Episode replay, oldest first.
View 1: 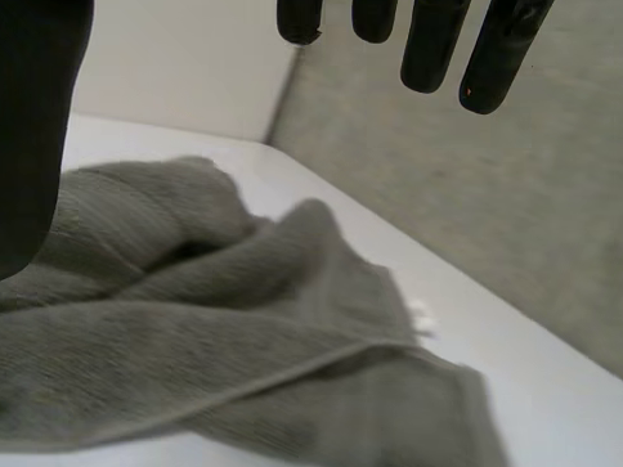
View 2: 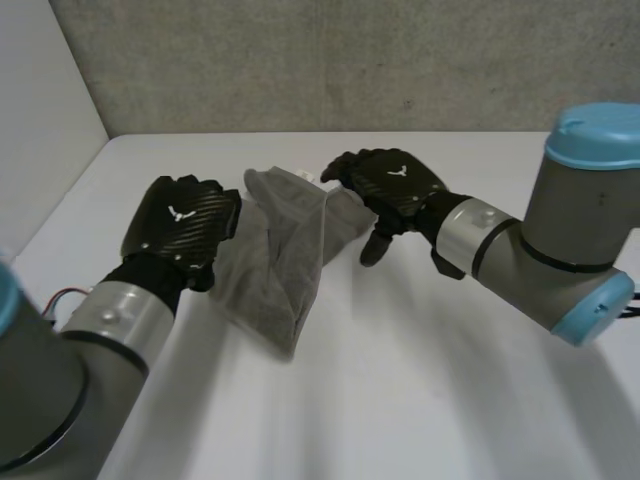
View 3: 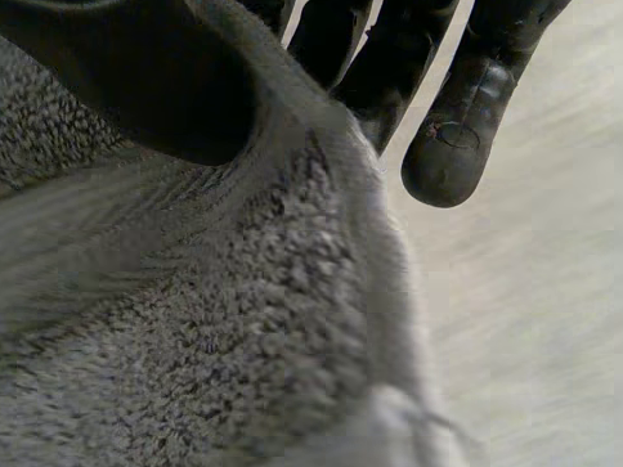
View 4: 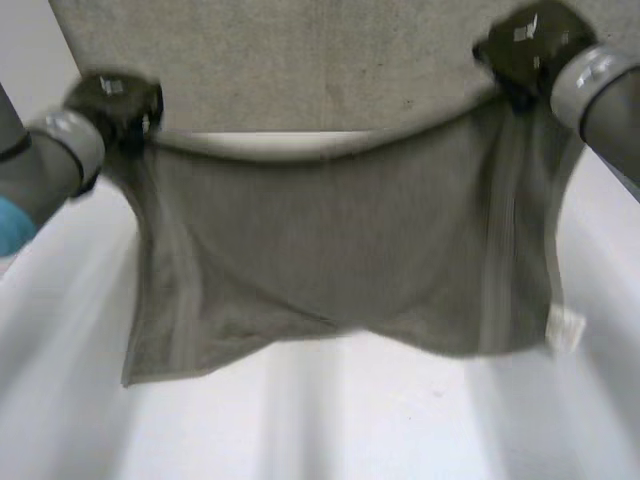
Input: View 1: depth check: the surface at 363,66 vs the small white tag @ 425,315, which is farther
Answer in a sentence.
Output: Depth comparison of the surface at 363,66 and the small white tag @ 425,315: the farther is the surface at 363,66.
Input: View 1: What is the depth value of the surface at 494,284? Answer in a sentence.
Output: The surface at 494,284 sits 65.3 cm from the camera.
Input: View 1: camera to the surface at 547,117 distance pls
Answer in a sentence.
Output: The distance from the camera to the surface at 547,117 is 60.6 cm.
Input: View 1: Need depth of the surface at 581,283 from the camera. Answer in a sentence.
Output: The distance between the lens and the surface at 581,283 is 58.4 cm.
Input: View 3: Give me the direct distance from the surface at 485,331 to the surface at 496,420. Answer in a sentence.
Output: The surface at 485,331 and the surface at 496,420 sit about 9.5 cm from each other.
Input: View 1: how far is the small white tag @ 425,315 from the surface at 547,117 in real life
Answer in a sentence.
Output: As the crow flies, the surface at 547,117 to the small white tag @ 425,315 is 28.3 cm.
